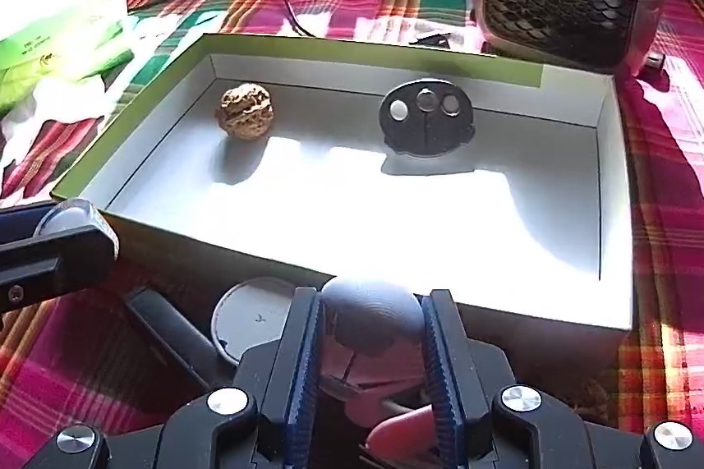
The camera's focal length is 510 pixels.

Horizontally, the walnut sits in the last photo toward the left.
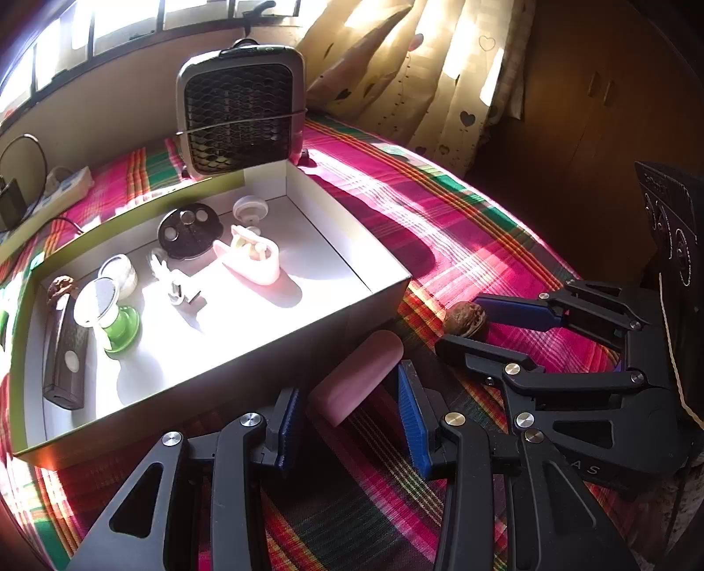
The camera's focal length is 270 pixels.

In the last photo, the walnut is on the right.
